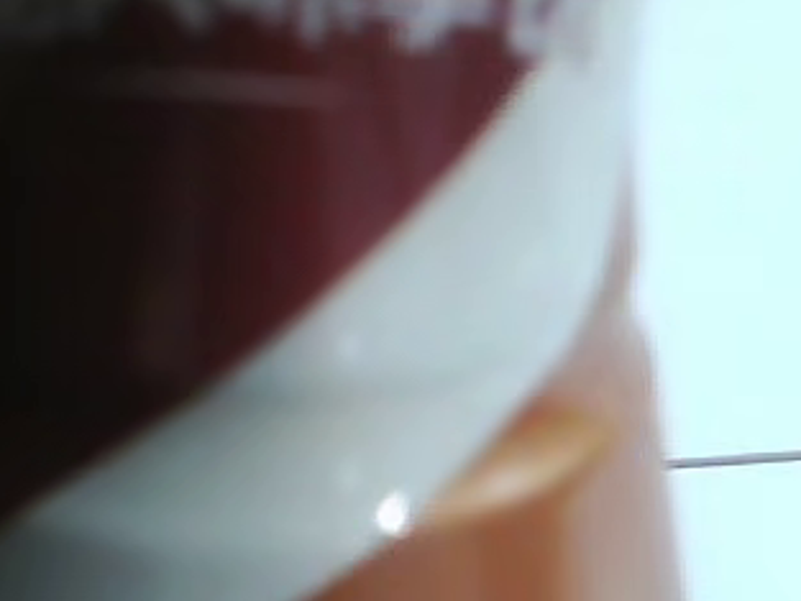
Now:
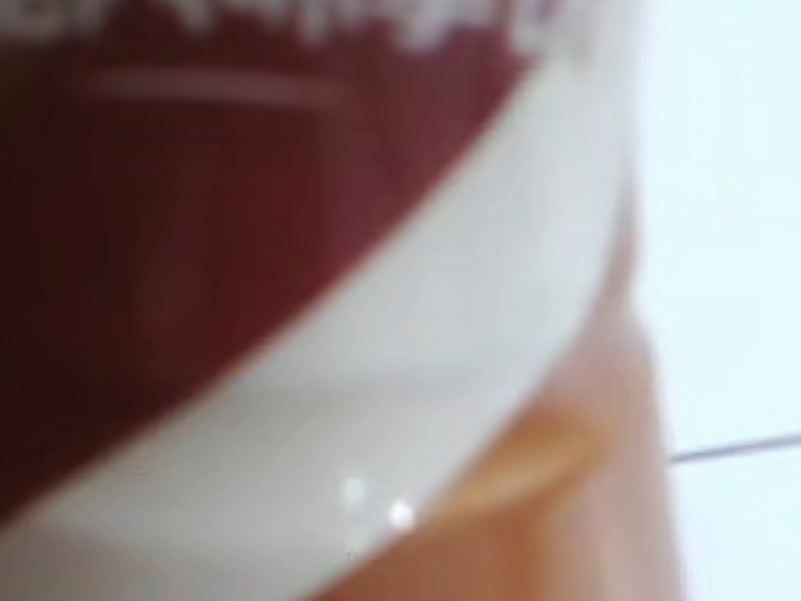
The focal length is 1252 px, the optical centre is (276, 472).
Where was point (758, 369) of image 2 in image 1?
[769, 380]
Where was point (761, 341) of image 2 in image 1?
[775, 352]
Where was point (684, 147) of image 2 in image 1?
[716, 151]
